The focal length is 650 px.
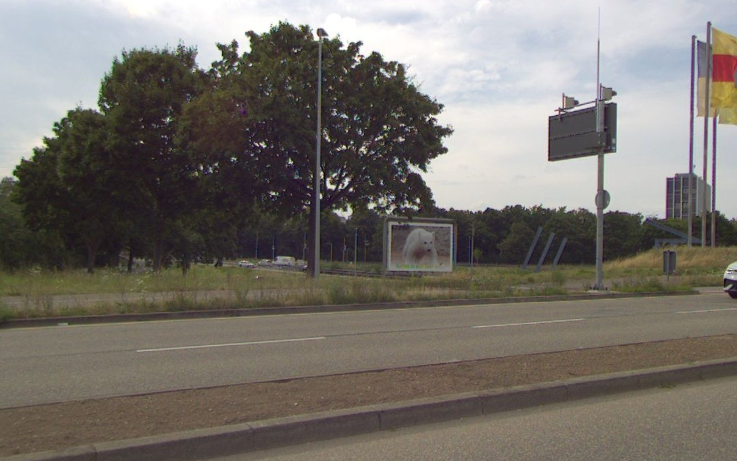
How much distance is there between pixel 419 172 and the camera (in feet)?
107

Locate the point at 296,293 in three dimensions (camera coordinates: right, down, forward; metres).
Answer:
(-1.70, 1.41, 15.01)

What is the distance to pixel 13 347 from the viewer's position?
8377 mm

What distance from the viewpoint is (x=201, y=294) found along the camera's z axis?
13783 millimetres

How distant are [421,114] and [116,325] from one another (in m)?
24.9

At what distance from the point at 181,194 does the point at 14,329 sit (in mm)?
31075

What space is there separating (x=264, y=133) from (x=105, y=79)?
40.1ft

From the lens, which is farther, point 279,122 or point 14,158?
point 14,158

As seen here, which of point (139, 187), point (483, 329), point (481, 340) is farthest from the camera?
point (139, 187)

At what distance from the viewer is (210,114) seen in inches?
1097

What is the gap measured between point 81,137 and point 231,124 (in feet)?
45.3

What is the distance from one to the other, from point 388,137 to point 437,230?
3603 centimetres

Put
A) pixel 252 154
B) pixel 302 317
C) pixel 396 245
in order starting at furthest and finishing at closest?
pixel 396 245 → pixel 252 154 → pixel 302 317

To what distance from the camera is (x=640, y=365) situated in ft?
21.7

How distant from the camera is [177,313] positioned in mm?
12647

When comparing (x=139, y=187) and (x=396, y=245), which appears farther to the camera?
(x=396, y=245)

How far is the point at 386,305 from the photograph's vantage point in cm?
1462

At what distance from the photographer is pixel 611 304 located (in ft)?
49.0

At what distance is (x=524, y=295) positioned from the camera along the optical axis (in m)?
17.8

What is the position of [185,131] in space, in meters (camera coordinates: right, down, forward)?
(-8.77, -4.56, 30.47)

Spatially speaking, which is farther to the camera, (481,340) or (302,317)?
(302,317)

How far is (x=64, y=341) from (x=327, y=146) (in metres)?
27.7

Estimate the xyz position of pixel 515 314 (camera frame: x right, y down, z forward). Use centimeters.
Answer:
(285, 158, 1282)
